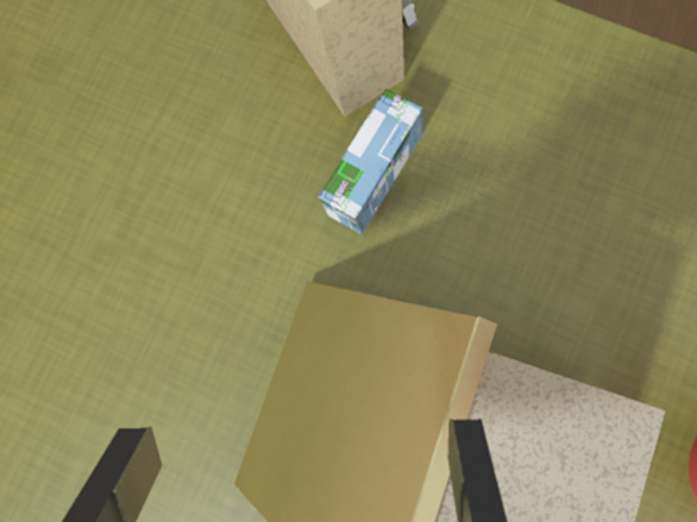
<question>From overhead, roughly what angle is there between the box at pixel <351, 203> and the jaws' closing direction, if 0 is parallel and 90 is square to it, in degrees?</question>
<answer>58</answer>
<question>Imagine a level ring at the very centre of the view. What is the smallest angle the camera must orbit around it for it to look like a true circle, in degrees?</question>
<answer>12</answer>
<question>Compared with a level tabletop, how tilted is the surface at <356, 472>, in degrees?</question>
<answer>50</answer>
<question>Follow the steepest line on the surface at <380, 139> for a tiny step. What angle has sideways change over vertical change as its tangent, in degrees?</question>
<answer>90</answer>
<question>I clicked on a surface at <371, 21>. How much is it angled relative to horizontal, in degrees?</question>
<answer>90</answer>
